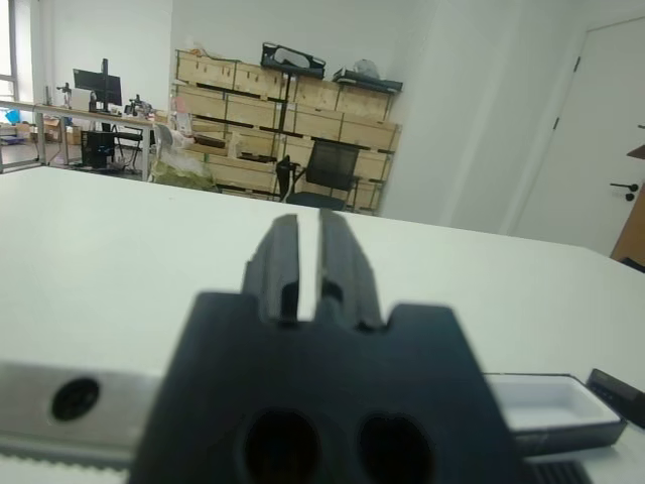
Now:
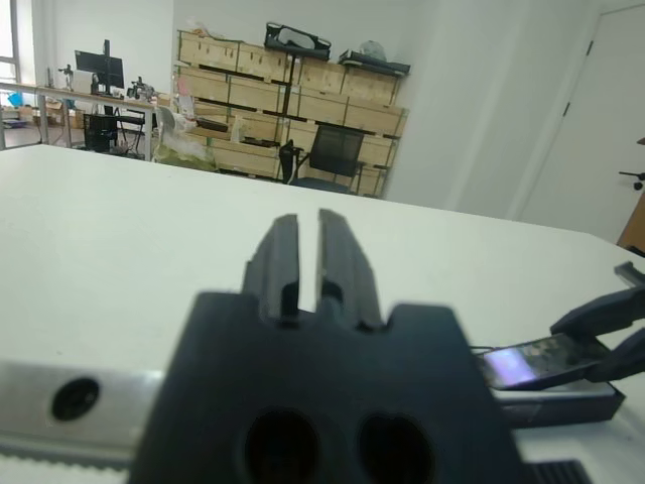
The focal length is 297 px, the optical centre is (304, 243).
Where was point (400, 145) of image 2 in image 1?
[395, 160]
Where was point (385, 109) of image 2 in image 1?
[379, 125]
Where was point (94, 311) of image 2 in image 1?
[100, 344]
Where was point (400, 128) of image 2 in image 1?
[394, 143]
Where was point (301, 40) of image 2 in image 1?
[297, 60]
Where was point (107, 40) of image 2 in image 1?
[105, 59]
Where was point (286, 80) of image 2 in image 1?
[282, 97]
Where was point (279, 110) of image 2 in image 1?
[275, 126]
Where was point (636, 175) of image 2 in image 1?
[627, 187]
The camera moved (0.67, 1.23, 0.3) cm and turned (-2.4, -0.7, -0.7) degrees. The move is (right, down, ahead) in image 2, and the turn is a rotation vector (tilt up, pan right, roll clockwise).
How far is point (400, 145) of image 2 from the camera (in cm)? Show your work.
Match in image 1: (395, 160)
Lens distortion: small
Without the rotation = (395, 160) rotated by (2.4, 0.7, 0.7) degrees = (401, 147)
Shift in y = 147 - 145 = 2 px, too small to triangulate
Depth by eye: about 250.7 cm
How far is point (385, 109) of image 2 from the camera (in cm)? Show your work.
Match in image 1: (379, 125)
Lens distortion: small
Without the rotation = (379, 125) rotated by (2.4, 0.7, 0.7) degrees = (386, 111)
Shift in y = 111 - 109 = 2 px, too small to triangulate
Depth by eye: about 259.4 cm
